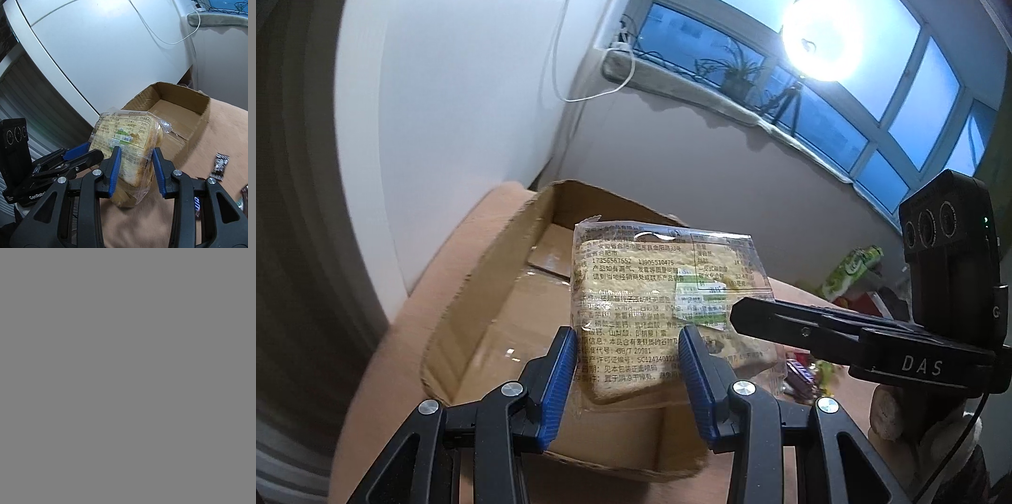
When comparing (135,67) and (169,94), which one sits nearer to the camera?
(169,94)

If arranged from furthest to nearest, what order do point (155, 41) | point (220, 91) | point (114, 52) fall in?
point (220, 91) → point (155, 41) → point (114, 52)

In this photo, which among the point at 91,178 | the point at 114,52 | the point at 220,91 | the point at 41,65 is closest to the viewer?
the point at 91,178

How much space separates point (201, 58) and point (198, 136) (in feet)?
1.92

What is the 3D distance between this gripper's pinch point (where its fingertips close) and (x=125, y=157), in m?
0.02

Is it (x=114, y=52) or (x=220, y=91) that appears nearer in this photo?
(x=114, y=52)

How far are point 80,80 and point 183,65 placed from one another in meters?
0.55

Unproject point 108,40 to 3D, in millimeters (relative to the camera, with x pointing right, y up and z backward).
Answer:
(-52, 238, -273)

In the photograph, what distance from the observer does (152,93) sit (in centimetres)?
31.0

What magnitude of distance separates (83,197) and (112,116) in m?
0.12

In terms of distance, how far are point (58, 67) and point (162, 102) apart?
296mm

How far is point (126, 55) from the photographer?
0.33 meters

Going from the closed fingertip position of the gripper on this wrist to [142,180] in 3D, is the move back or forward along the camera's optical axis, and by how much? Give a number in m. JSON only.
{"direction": "back", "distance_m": 0.020}

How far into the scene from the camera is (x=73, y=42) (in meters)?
0.23

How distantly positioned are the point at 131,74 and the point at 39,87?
326 millimetres

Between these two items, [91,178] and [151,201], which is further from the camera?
[151,201]

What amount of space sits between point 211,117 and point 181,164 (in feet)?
0.43

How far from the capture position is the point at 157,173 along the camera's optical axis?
0.271 feet

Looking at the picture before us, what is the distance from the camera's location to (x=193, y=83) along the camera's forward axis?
68.2 centimetres

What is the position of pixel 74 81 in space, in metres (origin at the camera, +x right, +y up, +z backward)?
(-0.132, 0.109, -0.272)

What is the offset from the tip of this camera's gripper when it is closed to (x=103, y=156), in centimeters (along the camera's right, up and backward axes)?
(-4.1, -0.9, -1.6)

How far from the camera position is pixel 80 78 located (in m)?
0.28

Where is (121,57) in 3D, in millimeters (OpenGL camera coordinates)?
(-13, 204, -321)

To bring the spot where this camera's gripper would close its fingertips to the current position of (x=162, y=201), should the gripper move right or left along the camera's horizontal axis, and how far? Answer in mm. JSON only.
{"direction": "right", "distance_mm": 52}

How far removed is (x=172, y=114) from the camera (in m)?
0.27

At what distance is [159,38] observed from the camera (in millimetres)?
365

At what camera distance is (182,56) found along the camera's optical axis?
48.9cm
